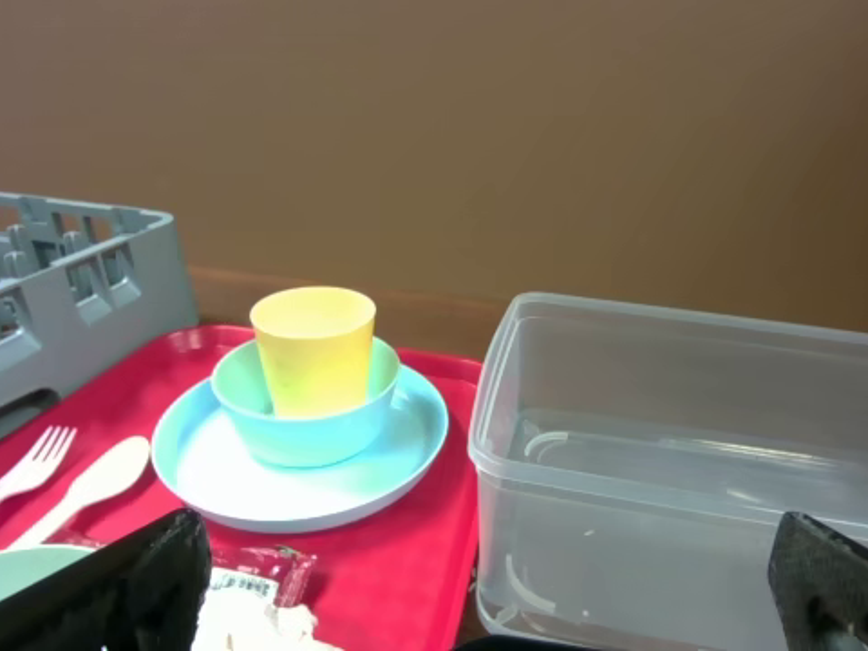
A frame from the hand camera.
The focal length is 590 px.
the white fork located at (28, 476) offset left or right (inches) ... left: 10.7
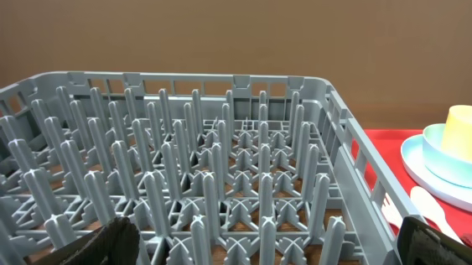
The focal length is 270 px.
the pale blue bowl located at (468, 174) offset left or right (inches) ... right: 10.5
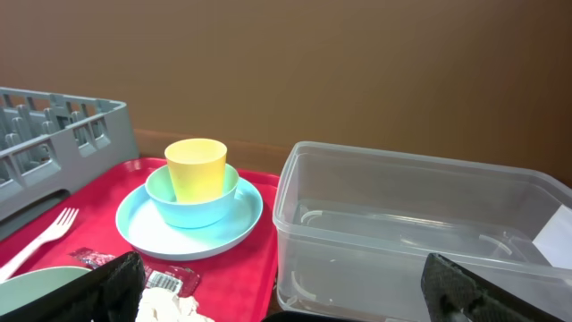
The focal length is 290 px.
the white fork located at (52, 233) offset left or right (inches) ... left: 10.8
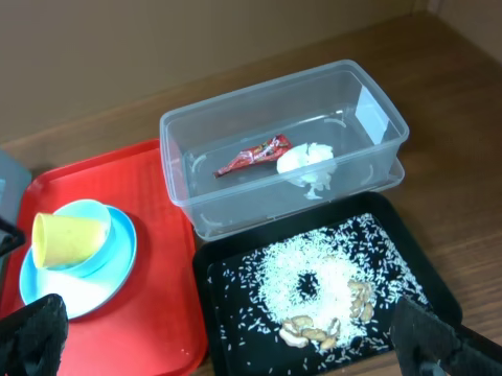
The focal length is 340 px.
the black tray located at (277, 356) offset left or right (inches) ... right: 2.2
